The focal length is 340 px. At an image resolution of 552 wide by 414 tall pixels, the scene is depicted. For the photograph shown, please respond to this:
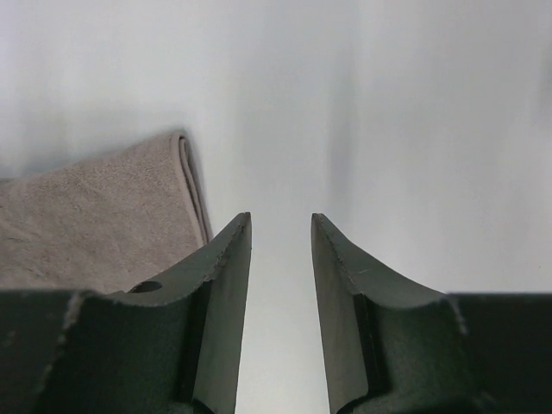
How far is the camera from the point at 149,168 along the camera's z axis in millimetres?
278

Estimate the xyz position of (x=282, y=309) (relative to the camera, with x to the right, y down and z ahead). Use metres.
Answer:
(0.001, 0.095, 0.295)

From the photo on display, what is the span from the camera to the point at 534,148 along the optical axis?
9.07 inches

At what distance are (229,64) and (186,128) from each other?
0.221 ft

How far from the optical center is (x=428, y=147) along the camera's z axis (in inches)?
9.73

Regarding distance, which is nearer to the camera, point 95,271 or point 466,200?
point 466,200

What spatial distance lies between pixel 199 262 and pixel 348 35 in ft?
0.761

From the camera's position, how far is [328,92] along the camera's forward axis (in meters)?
0.262

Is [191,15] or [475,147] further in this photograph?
[191,15]

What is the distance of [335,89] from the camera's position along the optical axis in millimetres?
260

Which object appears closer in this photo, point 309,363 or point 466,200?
point 466,200

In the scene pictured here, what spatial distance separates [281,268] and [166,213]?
10.8cm

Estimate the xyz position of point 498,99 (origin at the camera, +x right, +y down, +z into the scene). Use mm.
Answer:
(153, -71, 234)

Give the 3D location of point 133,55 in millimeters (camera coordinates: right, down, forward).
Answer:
(-136, -134, 307)

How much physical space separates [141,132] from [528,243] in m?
0.330

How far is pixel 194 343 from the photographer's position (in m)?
0.064

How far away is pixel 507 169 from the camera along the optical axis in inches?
9.29

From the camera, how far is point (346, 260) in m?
0.093

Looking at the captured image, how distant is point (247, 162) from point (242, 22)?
0.115 metres

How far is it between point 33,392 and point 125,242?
0.287m

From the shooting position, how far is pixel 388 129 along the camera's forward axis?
25.3 centimetres
